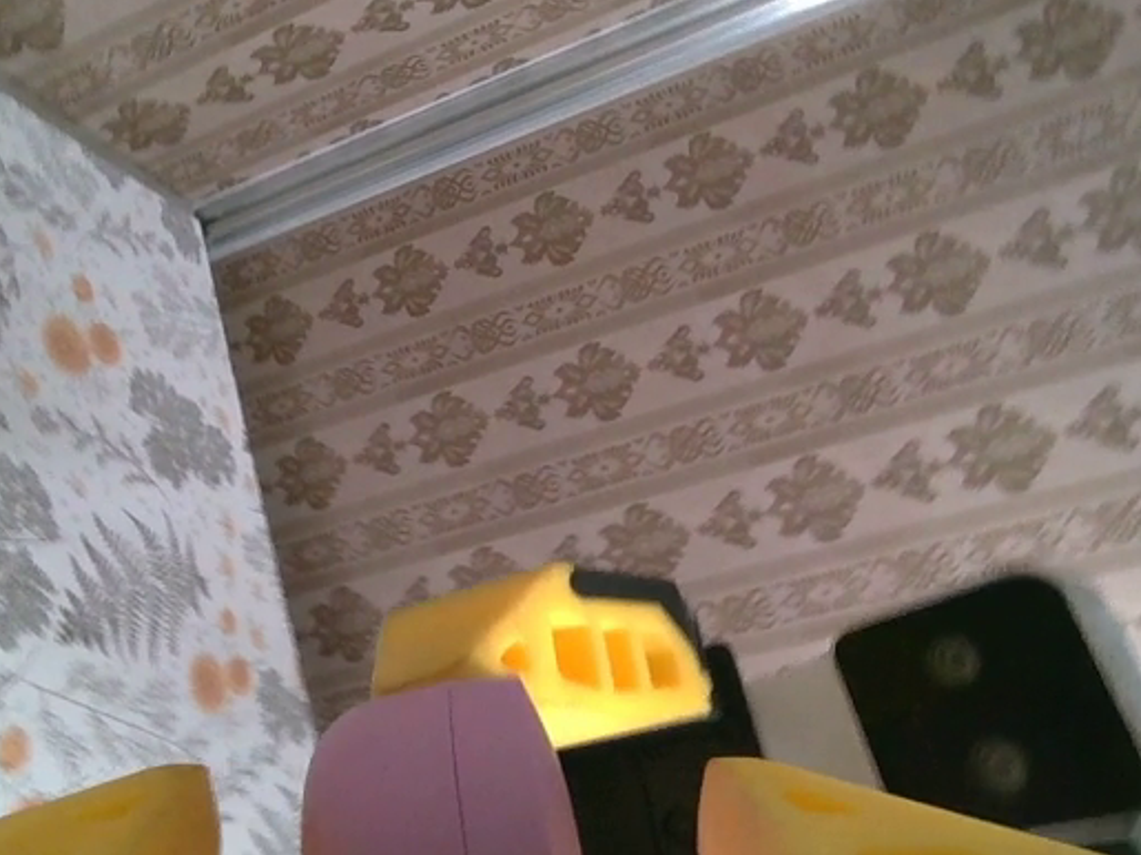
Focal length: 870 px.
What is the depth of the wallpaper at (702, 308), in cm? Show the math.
Actual size ≈ 48.8 cm
Edge pixels: (676, 81), (744, 668)
Size in the image = sqrt((744 - 676)^2 + (668 - 81)^2) = 591 px
Depth = focal length * actual size / size in the image = 870 * 48.8 / 591 = 71.8 cm
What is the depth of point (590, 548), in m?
0.713
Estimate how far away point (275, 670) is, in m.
0.672
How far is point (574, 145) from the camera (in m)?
0.745
